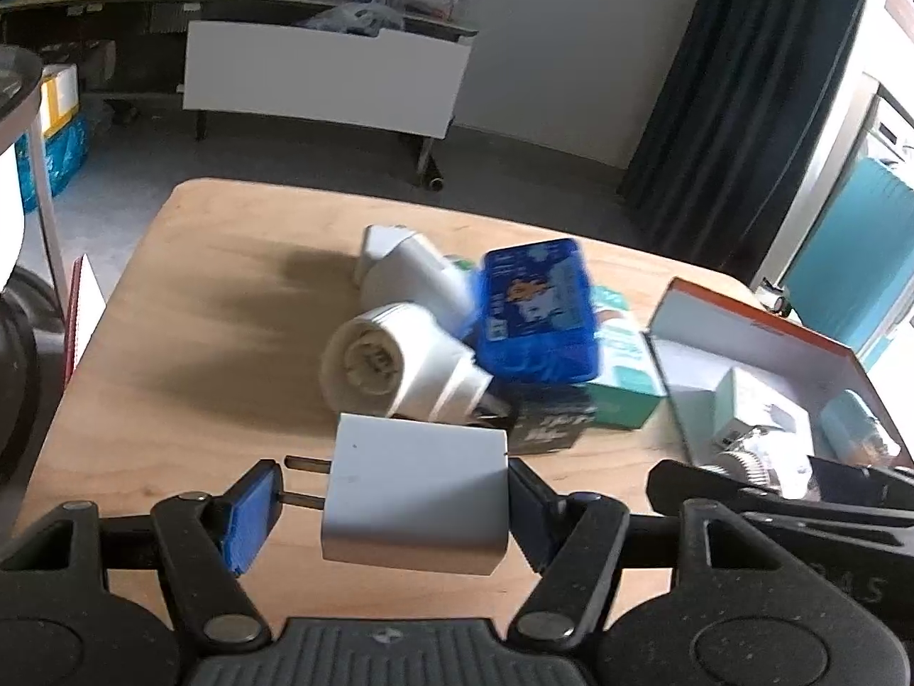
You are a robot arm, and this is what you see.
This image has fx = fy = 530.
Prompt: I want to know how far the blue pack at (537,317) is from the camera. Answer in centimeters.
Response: Around 25 cm.

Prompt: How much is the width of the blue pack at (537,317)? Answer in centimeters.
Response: Around 5 cm.

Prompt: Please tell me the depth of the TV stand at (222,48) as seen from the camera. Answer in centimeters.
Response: Around 91 cm.

